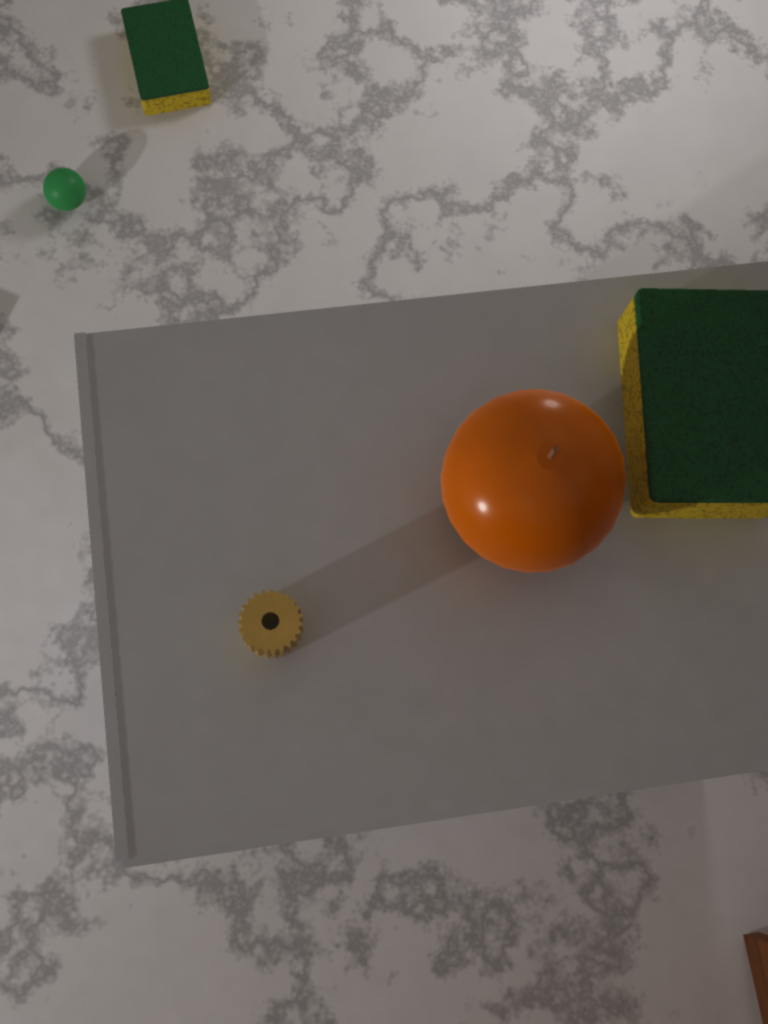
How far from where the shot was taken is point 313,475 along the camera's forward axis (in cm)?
51.2

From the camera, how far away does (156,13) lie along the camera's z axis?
1054mm

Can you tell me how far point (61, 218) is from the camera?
1.03 m

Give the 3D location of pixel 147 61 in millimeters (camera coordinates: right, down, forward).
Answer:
(-232, -442, 1040)

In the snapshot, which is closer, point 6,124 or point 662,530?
point 662,530

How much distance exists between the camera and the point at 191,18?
3.460 feet

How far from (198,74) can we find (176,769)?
0.79m

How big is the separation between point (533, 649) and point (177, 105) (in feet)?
2.55

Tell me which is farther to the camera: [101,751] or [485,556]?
[101,751]

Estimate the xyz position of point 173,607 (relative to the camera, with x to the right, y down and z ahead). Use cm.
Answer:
(-9.8, 4.4, 49.3)

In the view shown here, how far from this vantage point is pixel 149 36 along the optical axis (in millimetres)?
1047

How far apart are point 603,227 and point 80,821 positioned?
2.439 ft

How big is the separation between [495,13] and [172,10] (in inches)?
13.17

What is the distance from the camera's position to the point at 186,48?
1.05 m

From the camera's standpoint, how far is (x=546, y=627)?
501 millimetres

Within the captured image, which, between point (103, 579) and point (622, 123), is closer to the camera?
point (103, 579)

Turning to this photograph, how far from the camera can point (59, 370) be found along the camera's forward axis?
990 mm
